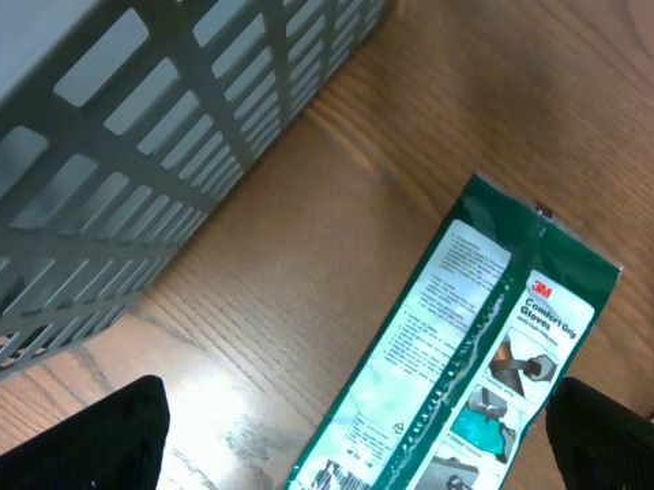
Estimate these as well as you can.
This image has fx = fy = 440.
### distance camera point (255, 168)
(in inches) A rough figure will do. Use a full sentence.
The picture puts point (255, 168) at a depth of 14 in.

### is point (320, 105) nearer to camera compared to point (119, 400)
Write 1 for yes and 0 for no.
0

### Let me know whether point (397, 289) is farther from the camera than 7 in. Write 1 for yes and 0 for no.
1

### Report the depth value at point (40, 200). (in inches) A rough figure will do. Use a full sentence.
In camera coordinates, point (40, 200) has a depth of 5 in.

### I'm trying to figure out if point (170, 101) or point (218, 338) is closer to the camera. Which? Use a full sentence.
Between point (170, 101) and point (218, 338), the one more in the foreground is point (170, 101).

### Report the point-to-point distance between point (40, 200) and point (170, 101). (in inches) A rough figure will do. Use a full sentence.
The straight-line distance between point (40, 200) and point (170, 101) is 2 in.

